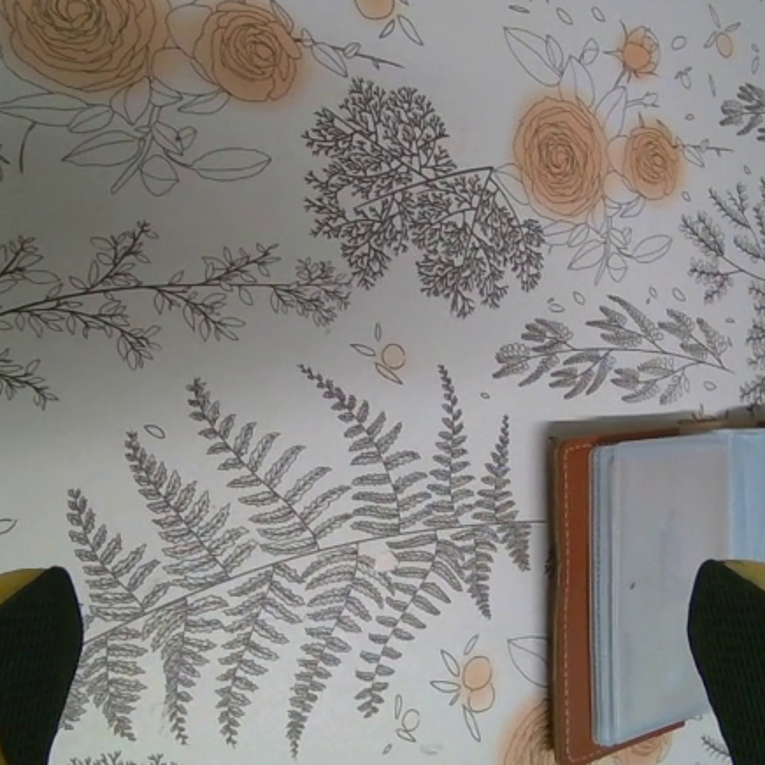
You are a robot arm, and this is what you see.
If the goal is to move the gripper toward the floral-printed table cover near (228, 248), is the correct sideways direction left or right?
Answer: Left.
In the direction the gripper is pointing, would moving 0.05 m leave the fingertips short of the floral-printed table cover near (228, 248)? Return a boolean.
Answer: True
